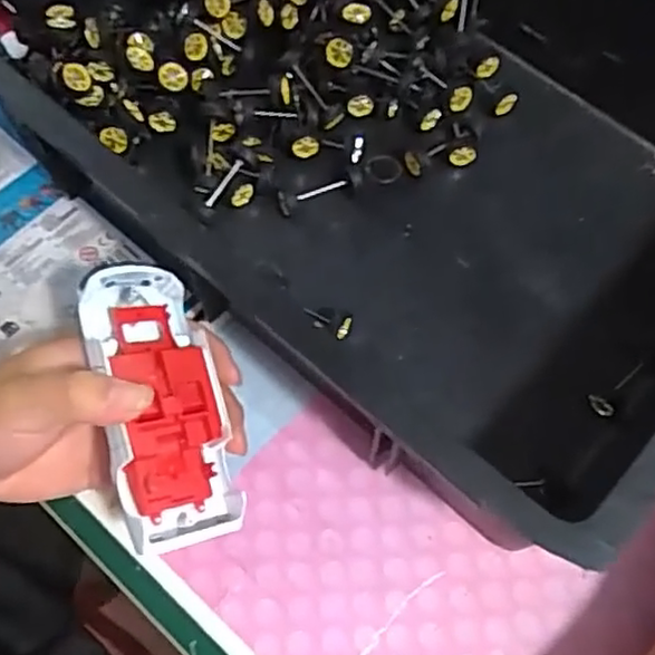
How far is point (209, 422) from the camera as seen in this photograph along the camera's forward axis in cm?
33.3

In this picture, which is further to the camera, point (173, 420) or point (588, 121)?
point (588, 121)

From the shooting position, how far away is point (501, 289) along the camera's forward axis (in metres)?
0.430

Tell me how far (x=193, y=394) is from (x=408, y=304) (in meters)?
0.145

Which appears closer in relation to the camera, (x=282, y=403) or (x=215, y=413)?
(x=215, y=413)

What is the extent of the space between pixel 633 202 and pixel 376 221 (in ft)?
0.536

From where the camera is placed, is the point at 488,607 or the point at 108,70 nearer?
the point at 488,607

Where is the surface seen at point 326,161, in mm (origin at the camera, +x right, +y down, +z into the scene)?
(-1, -103, 460)

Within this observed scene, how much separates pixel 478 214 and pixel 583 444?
6.08 inches

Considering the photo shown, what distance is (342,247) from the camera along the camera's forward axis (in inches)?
17.22

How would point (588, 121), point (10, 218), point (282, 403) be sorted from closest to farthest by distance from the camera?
point (282, 403) < point (10, 218) < point (588, 121)

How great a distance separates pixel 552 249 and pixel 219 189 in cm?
20.4

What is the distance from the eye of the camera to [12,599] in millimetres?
465

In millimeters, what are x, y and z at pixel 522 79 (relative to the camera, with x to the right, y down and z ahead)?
(132, -166, 504)

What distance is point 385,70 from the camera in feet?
1.516

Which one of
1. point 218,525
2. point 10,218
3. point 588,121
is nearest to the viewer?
point 218,525

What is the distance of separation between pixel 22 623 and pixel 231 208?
11.90 inches

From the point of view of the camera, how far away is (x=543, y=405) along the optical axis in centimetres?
39.8

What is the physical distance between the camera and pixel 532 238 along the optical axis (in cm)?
44.5

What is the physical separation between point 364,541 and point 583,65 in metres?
0.333

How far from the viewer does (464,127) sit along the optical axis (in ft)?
1.513

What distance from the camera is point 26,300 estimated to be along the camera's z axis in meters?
0.419

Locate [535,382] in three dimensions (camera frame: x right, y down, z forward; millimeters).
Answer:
(116, 32, 405)
